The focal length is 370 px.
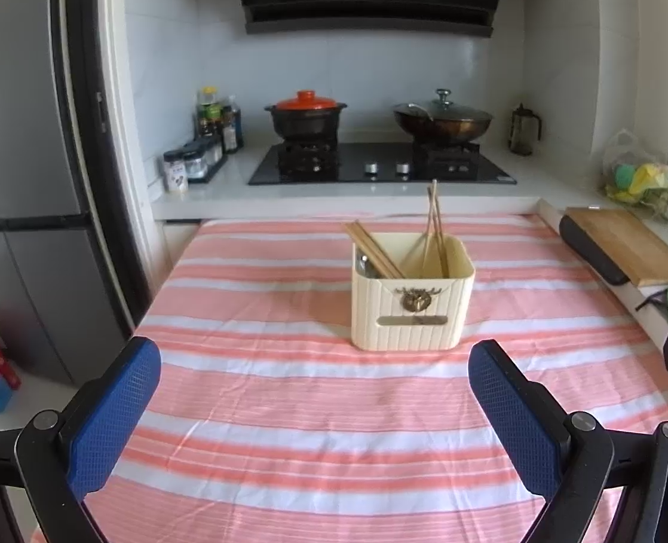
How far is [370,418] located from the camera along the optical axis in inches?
16.54

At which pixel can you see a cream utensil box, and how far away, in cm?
[413,298], 46.1 cm

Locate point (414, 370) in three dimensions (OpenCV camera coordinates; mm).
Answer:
(110, 136, 484)

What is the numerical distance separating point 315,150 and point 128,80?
580 mm

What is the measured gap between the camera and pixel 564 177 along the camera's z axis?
1.00 metres

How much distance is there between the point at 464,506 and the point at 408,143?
121.7 cm

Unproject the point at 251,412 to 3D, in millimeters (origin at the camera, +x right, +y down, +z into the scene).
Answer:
(-99, 176, 427)

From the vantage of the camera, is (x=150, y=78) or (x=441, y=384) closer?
(x=441, y=384)

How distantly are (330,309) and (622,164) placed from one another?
3.020 ft

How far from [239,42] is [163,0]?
40.1cm

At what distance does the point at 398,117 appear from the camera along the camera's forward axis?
40.78 inches

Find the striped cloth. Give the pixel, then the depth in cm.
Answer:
(316, 438), 39.8 cm

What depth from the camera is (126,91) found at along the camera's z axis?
68.2 centimetres

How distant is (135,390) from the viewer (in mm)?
91

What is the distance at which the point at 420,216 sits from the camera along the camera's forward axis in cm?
88.4

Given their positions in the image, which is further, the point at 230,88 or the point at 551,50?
the point at 230,88

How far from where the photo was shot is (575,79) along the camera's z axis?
86.4 centimetres

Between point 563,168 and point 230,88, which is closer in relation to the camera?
point 563,168

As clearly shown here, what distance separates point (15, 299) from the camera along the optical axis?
1003 millimetres
